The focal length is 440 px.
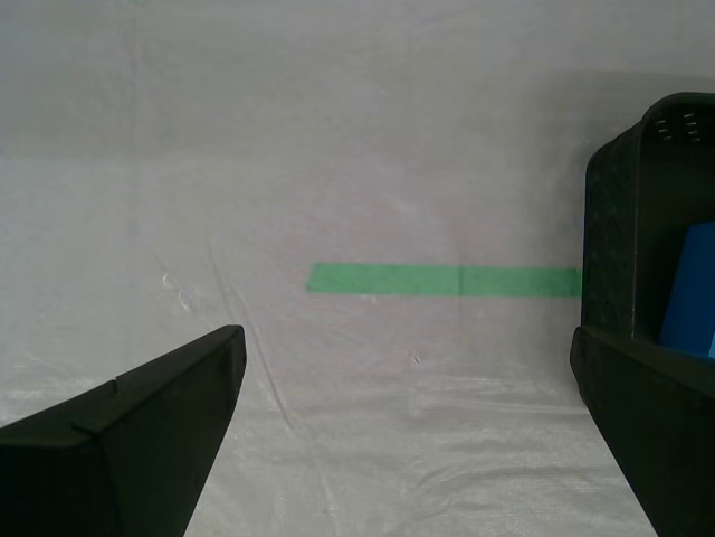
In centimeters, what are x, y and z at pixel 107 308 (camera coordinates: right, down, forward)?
(-16.1, 2.1, 27.0)

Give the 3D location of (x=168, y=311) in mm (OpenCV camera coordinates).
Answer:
(-123, 23, 271)

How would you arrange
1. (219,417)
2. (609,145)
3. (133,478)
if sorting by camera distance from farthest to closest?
(609,145) > (219,417) > (133,478)

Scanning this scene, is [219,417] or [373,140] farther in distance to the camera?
[373,140]

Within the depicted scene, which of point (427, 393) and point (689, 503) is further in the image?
point (427, 393)

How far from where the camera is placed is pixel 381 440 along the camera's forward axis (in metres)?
0.27

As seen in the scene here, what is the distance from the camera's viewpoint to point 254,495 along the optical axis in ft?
0.89

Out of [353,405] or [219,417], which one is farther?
[353,405]

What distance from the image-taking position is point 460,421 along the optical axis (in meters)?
0.28

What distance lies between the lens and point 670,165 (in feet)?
0.92

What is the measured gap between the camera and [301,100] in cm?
27.3

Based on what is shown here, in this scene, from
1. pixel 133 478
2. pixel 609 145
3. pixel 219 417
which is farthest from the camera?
pixel 609 145

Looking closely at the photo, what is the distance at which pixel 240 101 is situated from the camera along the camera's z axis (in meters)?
0.27

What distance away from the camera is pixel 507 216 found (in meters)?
0.28

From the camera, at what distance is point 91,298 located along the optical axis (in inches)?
10.62

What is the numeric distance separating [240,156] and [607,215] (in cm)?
22.3

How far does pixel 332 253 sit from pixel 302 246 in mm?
19

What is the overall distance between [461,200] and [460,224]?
0.59 inches

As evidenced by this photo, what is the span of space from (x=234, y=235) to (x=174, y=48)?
0.12 m

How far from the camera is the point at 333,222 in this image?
274 mm

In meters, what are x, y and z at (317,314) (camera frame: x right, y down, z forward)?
(-0.030, 0.026, 0.273)

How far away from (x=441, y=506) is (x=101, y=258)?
26.4 centimetres

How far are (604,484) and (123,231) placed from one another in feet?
1.14
